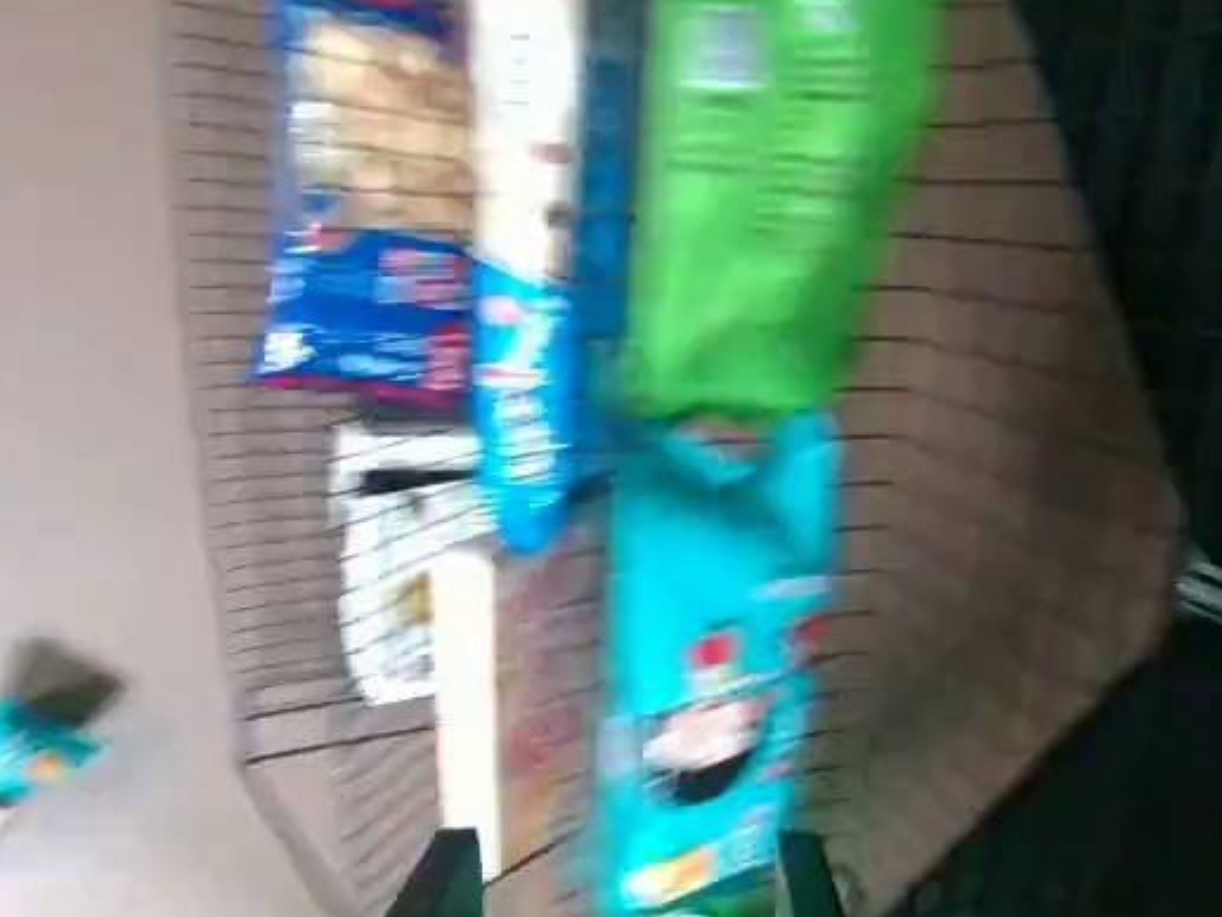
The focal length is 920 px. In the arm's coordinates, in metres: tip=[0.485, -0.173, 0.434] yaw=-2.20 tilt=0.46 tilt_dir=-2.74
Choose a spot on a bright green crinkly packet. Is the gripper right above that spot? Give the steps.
Bright green crinkly packet: pixel (788, 86)
Going straight down, the gripper lands at: (384, 419)
Offset right in the image ≈ 0.048 m
Offset up in the image ≈ 0.126 m
Image right, in the arm's axes = (cos(yaw), sin(yaw)) = (cos(-2.20), sin(-2.20)) = (-0.589, -0.808)
Image up, in the arm's axes = (-sin(yaw), cos(yaw)) = (0.808, -0.589)
Move = offset right × image right + offset up × image up = 0.048 × (-0.589, -0.808) + 0.126 × (0.808, -0.589) = (0.074, -0.113) m
New position = tip + move = (0.485, -0.173) + (0.074, -0.113) = (0.559, -0.286) m
Length of the move = √(0.074² + (-0.113)²) = 0.135 m
Lined up (within 0.02 m)? 0.135 ≥ 0.02, so no
